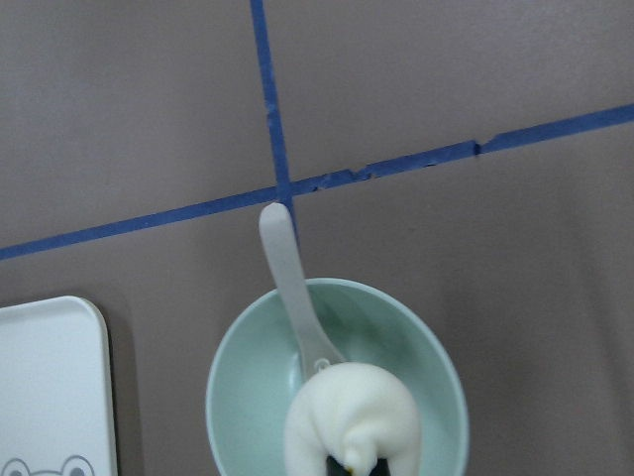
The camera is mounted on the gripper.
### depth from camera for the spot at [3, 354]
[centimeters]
37.4

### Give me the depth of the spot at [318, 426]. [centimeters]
16.7

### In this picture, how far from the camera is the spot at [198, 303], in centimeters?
32.4

